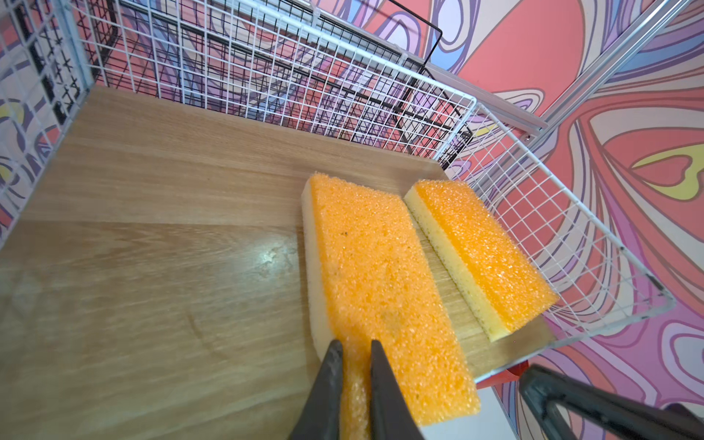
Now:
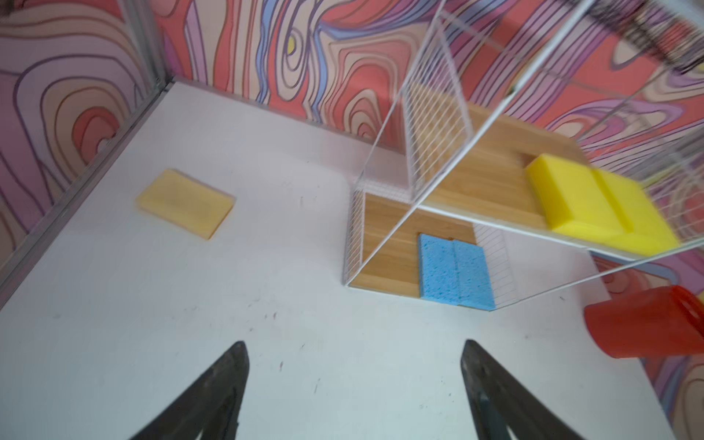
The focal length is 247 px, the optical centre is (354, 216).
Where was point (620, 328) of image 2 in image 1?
hidden
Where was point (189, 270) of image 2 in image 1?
out of view
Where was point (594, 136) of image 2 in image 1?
hidden
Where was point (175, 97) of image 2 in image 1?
out of view
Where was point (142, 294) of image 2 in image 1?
out of view
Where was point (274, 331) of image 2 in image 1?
out of view
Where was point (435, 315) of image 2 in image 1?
out of view
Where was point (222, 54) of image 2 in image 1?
out of view
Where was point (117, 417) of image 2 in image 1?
out of view
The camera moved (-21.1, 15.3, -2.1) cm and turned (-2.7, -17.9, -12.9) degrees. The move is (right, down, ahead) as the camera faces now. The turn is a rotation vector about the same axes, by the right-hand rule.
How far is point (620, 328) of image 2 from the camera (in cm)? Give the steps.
Match in image 1: hidden, so can't triangulate
Depth by eye ~ 49.7 cm
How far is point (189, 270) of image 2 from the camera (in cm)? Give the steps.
Match in image 1: out of view, so can't triangulate
Depth by eye ~ 36.6 cm
